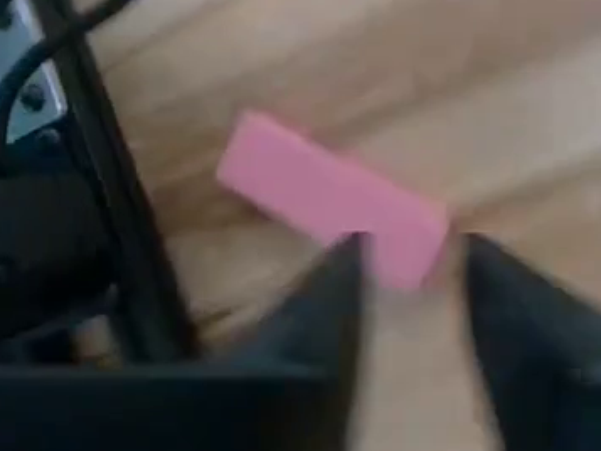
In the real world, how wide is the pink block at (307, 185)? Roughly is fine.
About 3 cm
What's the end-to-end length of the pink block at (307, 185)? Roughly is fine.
About 8 cm
